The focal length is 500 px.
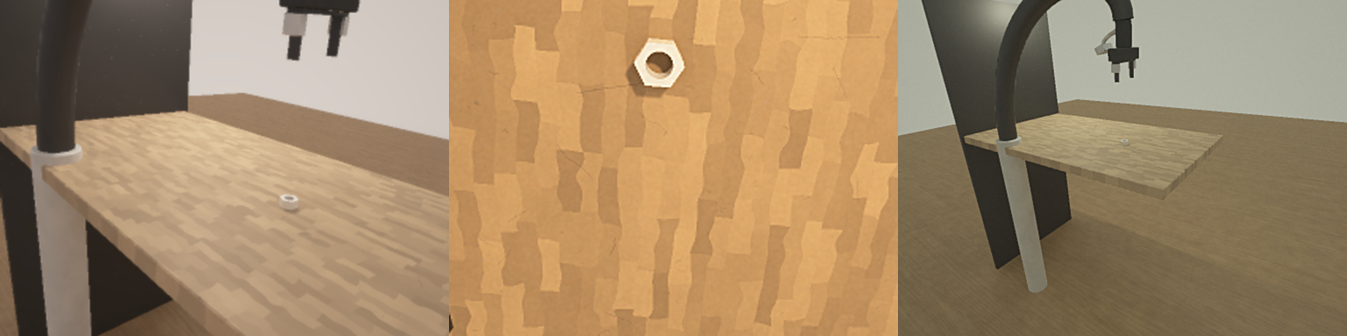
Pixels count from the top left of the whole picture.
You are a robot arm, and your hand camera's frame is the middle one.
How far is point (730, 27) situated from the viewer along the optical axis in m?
0.301

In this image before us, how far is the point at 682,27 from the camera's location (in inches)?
11.87

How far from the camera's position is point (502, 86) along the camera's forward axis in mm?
317

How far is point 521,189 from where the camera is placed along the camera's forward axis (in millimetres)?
347

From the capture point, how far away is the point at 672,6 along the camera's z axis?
297 mm

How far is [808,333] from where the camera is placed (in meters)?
0.401

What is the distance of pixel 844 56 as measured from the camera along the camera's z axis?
308 millimetres

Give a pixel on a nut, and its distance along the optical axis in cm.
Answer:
(653, 76), 30.1 cm
